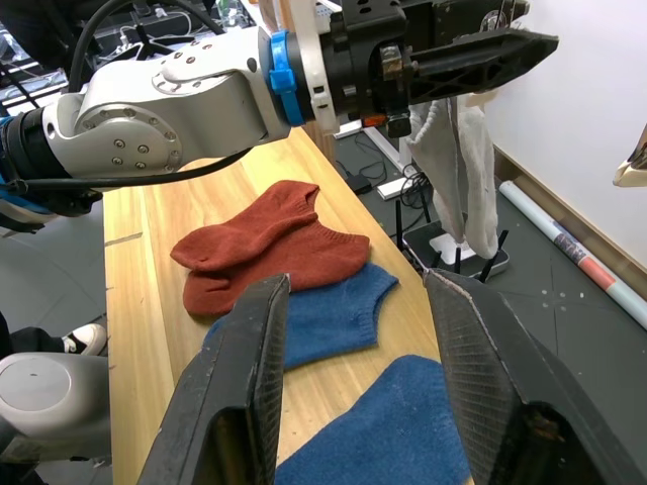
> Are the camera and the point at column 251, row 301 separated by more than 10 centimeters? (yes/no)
No.
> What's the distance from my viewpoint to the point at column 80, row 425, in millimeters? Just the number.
367
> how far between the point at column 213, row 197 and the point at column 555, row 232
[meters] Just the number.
1.072
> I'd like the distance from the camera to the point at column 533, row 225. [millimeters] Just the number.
1258
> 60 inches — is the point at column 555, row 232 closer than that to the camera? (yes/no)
Yes.
